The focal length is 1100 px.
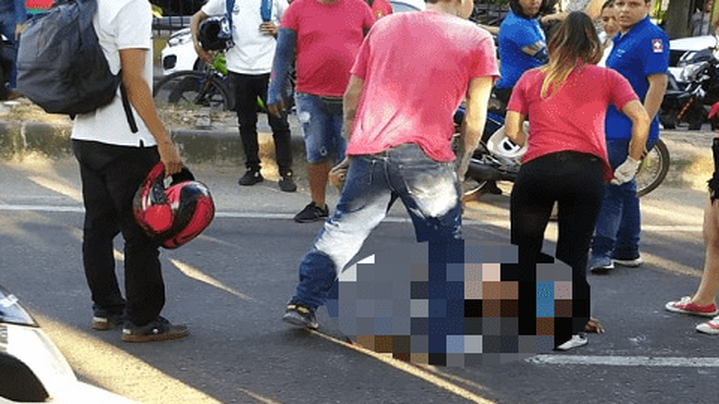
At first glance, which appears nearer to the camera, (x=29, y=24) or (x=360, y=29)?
(x=29, y=24)

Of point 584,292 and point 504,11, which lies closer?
point 584,292

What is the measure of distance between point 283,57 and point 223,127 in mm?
2178

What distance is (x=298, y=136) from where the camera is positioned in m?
9.13

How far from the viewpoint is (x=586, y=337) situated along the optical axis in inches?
204

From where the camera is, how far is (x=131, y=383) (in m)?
4.55

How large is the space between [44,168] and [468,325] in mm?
4945

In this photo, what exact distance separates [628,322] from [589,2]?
11.8 ft

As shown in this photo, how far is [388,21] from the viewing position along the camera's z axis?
188 inches

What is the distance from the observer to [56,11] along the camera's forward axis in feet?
15.0

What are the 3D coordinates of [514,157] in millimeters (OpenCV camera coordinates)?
(1119, -319, 7915)

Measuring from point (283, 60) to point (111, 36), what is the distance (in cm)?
272

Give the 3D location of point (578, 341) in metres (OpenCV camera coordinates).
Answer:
(1.02, 0.65, 5.08)

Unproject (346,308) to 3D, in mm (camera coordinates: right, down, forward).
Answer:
(-56, 483, 5007)

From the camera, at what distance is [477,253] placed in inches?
189

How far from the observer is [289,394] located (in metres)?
4.46

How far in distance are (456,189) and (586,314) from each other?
95 cm

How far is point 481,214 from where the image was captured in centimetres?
783

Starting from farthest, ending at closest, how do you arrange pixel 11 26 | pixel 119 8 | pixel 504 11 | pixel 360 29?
pixel 504 11 → pixel 11 26 → pixel 360 29 → pixel 119 8

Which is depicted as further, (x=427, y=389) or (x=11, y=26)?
(x=11, y=26)

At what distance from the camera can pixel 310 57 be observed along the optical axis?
6.99 metres

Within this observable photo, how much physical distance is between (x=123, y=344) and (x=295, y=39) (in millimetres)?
2777

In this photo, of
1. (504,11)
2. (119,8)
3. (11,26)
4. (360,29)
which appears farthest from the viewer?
(504,11)
